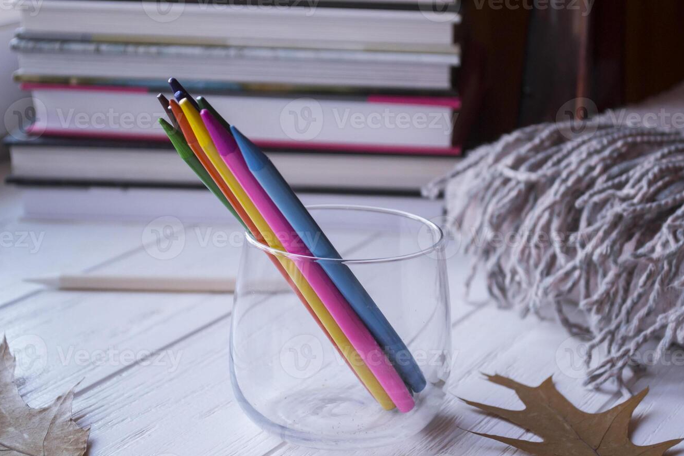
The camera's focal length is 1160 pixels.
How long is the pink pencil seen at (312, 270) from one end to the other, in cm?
About 13.5 centimetres, I think.
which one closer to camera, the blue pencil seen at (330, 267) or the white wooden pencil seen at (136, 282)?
The blue pencil, I think.
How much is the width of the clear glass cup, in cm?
About 9.7 centimetres, judging by the image.
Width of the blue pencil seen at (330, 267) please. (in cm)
Best guess: 0.7 centimetres.
